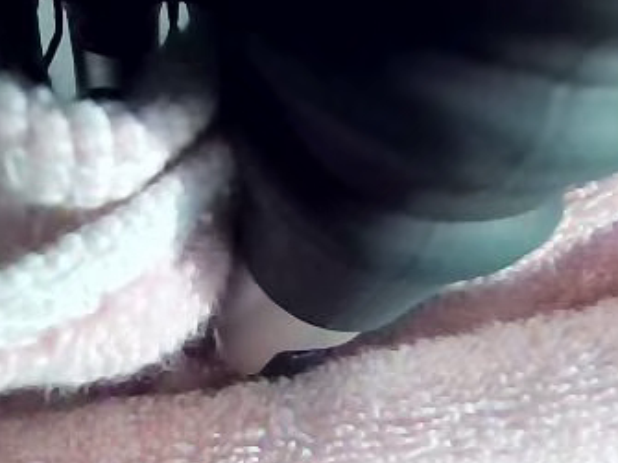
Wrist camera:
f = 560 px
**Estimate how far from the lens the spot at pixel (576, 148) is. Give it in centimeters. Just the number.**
6.5

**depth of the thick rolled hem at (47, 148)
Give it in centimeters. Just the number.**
7.2

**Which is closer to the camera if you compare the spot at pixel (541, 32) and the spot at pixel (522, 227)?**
spot at pixel (541, 32)

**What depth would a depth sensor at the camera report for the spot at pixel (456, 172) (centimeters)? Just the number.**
6.4

